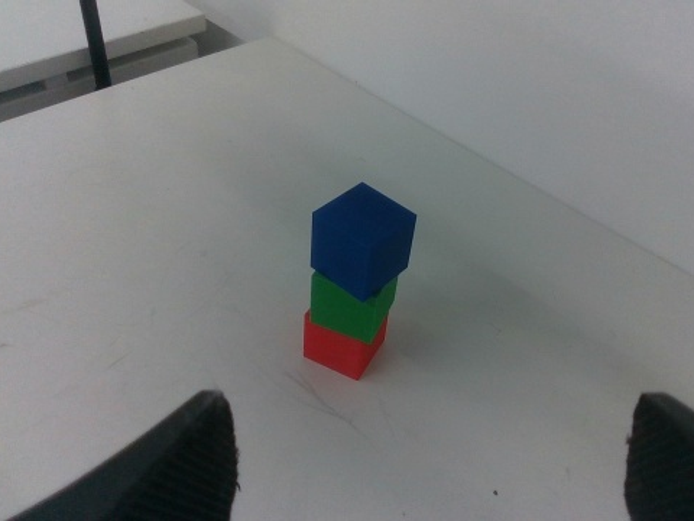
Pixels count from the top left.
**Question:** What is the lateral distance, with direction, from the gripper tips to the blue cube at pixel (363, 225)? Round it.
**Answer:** 0.03m to the left

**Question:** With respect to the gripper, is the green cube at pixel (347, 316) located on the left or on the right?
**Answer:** left

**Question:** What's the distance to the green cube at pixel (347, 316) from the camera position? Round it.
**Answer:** roughly 0.48m

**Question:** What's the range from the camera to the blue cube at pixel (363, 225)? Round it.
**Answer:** roughly 0.43m

